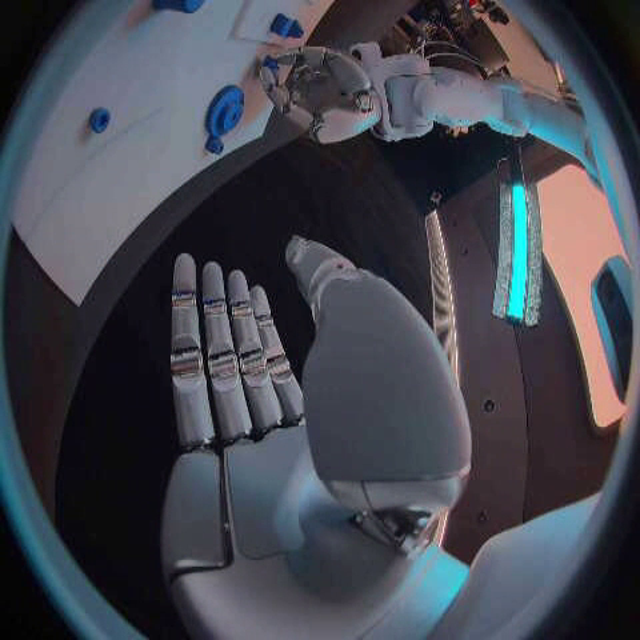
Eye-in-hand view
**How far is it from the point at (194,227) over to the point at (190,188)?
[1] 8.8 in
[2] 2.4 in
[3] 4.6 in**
[2]

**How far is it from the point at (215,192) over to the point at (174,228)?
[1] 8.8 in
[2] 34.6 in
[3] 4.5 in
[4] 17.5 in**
[3]

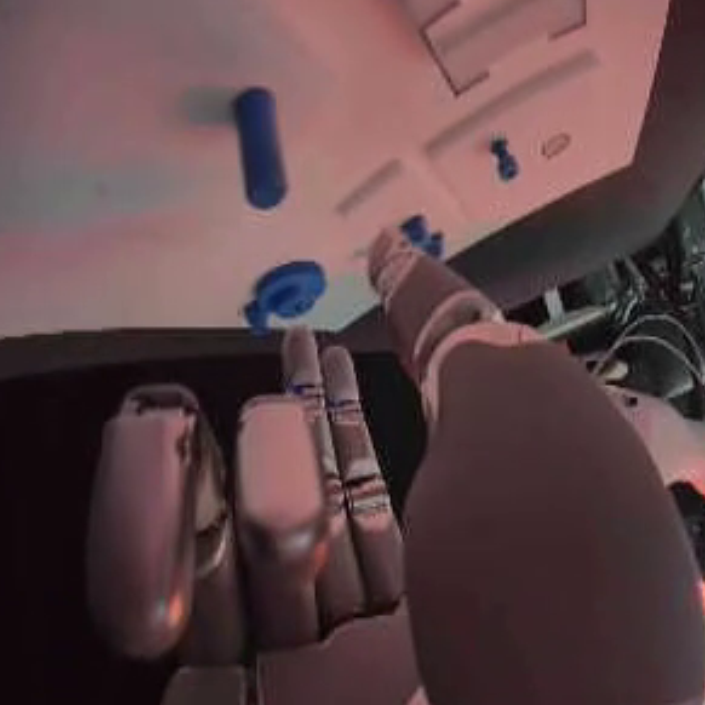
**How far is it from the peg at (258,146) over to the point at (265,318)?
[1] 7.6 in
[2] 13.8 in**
[1]

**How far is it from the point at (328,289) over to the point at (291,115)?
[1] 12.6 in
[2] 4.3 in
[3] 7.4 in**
[3]

